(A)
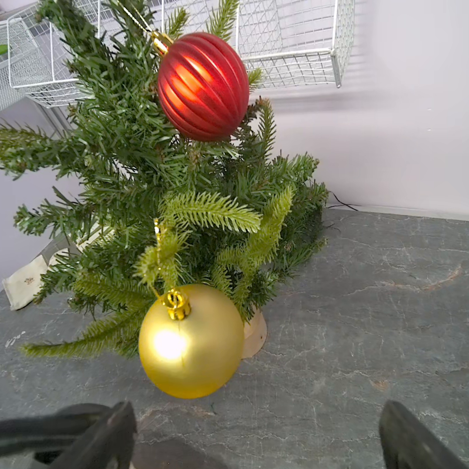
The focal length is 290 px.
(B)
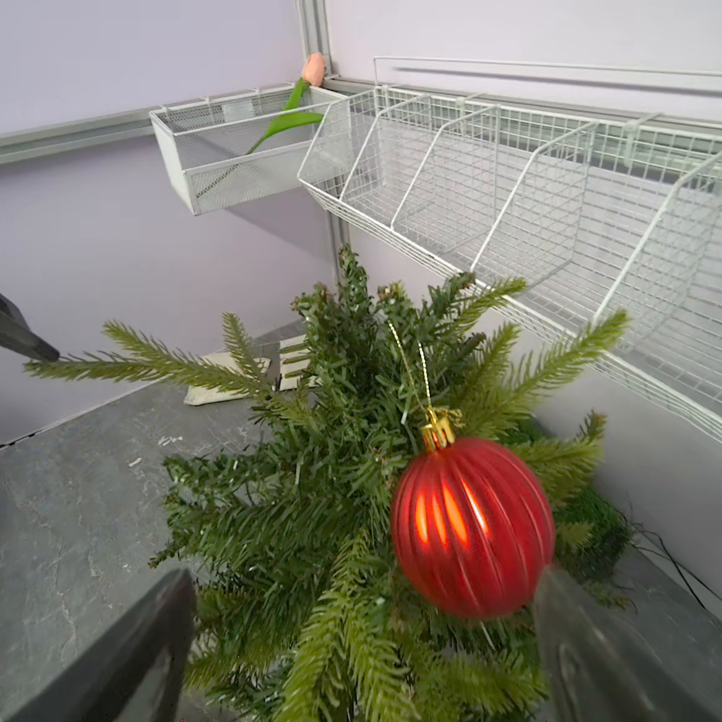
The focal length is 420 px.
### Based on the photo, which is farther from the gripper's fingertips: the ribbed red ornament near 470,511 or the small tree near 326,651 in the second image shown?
the small tree

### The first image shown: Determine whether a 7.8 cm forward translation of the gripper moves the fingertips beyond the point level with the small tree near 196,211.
no

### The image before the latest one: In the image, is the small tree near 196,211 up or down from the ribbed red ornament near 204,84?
down

